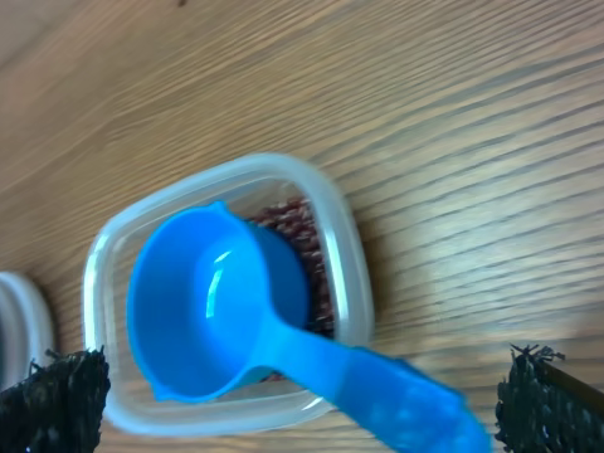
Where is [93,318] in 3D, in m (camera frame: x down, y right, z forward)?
(0.051, -0.114, 0.225)

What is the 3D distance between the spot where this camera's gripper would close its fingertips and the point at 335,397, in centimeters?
5.5

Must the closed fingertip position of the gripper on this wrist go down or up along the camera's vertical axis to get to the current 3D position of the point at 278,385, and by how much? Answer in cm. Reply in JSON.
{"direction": "down", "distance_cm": 3.4}

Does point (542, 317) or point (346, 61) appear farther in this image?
point (346, 61)

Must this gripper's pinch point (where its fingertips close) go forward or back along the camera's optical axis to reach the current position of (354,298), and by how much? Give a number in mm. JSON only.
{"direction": "forward", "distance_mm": 58}

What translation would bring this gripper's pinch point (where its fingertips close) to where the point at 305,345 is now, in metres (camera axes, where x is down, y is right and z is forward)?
(0.010, -0.001, 0.057)

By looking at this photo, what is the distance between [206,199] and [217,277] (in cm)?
4.6

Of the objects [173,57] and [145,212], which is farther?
[173,57]

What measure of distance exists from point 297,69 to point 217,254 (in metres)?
0.134

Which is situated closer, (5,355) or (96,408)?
(96,408)

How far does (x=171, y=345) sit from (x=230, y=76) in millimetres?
191

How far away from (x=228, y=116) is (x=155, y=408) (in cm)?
19.1

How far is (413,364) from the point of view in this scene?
0.206 meters

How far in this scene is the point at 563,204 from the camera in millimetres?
182

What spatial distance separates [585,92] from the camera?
0.183 m

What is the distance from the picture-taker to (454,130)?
211 millimetres

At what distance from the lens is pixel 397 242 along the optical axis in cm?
21.9

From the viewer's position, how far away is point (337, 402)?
0.142m

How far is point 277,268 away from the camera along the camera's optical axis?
0.571 ft

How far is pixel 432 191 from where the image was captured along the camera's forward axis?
8.37 inches

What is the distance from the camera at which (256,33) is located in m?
0.288

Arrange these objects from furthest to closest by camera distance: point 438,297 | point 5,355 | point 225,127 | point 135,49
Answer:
point 135,49 → point 5,355 → point 225,127 → point 438,297

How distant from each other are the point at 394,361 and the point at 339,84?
0.569 feet

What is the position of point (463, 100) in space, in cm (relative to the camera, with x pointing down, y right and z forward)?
(-6.6, 8.5, 21.1)

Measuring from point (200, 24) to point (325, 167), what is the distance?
170 millimetres

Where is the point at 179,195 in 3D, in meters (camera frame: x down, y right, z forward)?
(-0.015, -0.060, 0.202)

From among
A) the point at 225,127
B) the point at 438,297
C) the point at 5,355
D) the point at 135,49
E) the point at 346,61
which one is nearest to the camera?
the point at 438,297
